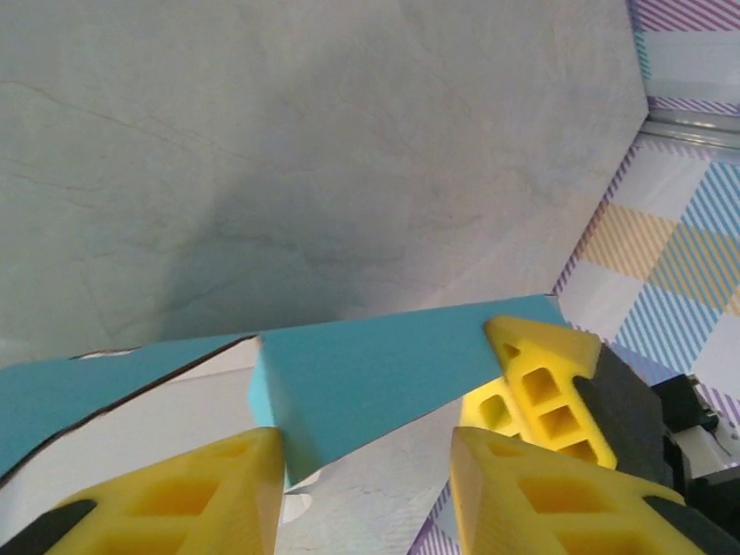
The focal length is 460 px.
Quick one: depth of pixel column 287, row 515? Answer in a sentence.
Its depth is about 36.9cm.
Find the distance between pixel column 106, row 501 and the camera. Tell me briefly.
6.3cm from the camera.
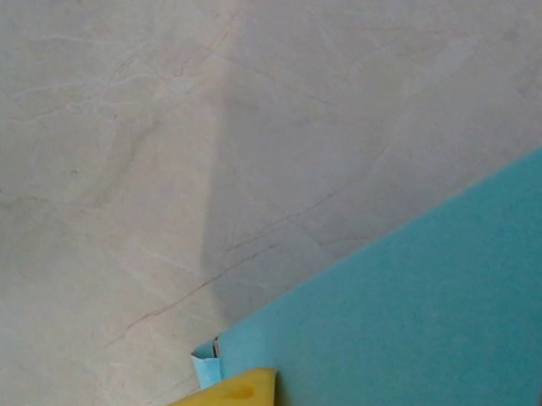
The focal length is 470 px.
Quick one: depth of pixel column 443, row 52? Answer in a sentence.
Its depth is about 24.3cm.
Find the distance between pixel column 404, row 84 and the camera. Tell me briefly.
23.0cm from the camera.
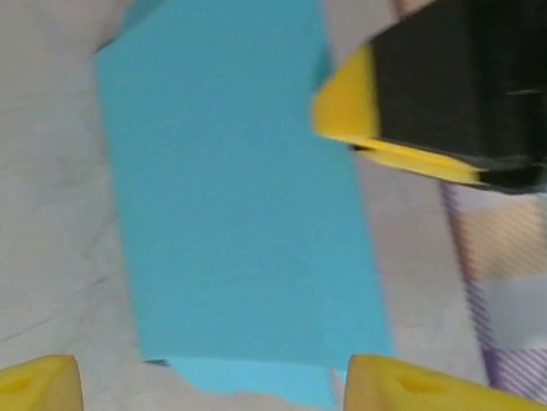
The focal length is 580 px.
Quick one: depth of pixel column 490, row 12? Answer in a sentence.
Its depth is about 19.7cm.
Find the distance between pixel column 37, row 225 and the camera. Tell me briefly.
32.0cm from the camera.
